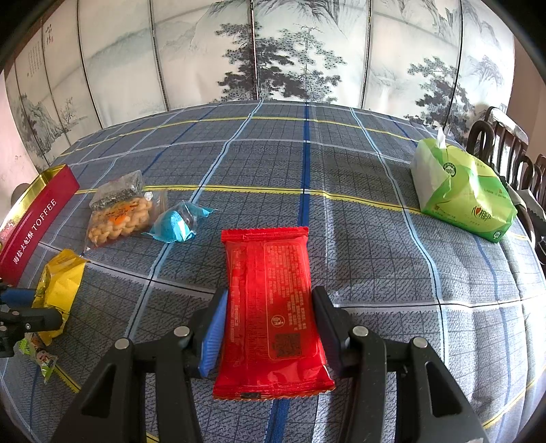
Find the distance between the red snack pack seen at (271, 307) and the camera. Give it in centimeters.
Approximately 10.6 cm.
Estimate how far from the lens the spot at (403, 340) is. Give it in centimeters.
Approximately 9.6 cm.
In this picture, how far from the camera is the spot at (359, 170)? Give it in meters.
Approximately 0.216 m.
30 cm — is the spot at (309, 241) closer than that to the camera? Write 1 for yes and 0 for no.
1
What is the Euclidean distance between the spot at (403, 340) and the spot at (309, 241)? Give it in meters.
Approximately 0.097 m.
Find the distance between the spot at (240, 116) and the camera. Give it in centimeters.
Approximately 34.8 cm.
